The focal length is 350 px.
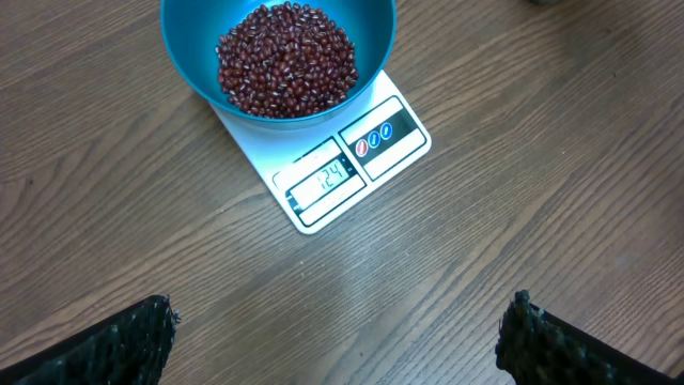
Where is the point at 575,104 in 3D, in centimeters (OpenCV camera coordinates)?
(24.7, -9.5, 36.5)

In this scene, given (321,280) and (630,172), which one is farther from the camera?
(630,172)

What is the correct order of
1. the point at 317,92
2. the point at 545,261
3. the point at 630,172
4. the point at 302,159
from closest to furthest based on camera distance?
the point at 317,92 → the point at 302,159 → the point at 545,261 → the point at 630,172

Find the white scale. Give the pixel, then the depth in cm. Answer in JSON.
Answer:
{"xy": [337, 170], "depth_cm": 31.6}

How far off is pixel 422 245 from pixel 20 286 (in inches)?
14.01

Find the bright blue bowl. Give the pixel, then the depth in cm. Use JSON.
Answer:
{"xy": [277, 59], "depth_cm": 28.9}

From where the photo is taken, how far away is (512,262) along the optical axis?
0.33 metres

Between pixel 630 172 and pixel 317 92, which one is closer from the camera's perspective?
pixel 317 92

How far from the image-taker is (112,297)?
0.30 m

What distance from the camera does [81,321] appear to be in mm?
295

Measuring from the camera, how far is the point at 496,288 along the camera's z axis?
0.33 metres

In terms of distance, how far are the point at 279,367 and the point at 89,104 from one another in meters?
0.30

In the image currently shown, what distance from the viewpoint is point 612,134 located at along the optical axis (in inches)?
14.28

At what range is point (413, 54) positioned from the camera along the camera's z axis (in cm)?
36.2

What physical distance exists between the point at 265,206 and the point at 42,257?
0.20 m

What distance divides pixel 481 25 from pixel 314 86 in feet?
0.71

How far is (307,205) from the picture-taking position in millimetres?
310

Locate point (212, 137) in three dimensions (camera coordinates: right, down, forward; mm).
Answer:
(-125, -54, 331)

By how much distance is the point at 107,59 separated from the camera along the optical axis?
33.8 centimetres
